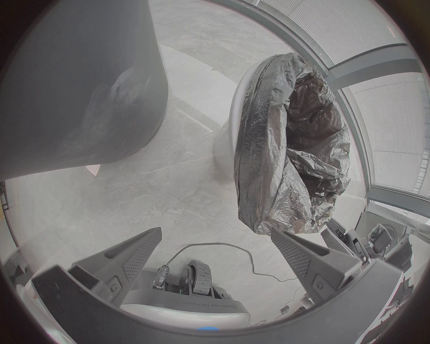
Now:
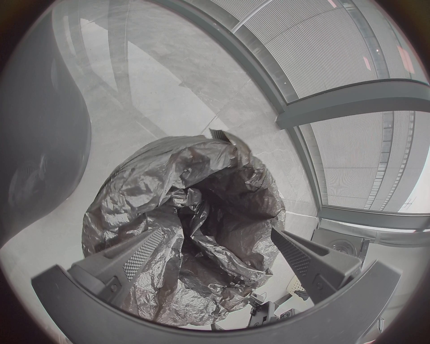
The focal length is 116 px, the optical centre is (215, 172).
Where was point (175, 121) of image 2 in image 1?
[237, 81]
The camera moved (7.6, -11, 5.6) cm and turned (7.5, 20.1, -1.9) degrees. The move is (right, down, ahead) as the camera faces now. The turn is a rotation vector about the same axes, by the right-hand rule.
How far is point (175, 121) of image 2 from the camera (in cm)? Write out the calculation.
In image 1: (237, 81)
Lens distortion: too large to triangulate
Depth ~ 30.5 cm
